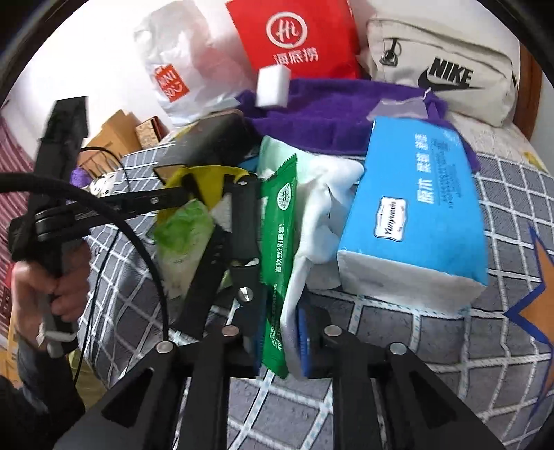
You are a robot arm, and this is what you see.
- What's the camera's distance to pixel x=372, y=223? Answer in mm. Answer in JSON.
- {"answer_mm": 109}
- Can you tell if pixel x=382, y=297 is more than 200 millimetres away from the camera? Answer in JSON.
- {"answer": false}
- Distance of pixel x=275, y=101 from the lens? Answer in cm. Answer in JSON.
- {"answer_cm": 30.1}
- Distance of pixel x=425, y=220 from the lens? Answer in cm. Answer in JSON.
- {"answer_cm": 9.7}
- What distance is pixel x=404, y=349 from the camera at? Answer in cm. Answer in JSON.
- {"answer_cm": 6.2}
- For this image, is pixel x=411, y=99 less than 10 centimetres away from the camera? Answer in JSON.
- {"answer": false}
